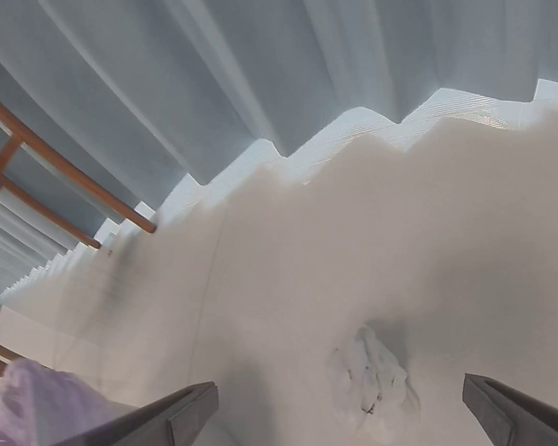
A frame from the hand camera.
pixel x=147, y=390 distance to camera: 0.40 m
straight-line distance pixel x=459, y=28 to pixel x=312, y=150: 0.35 m
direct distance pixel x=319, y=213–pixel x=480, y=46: 0.39 m
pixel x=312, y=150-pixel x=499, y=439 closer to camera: Pixel x=499, y=439
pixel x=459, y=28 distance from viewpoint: 0.32 m
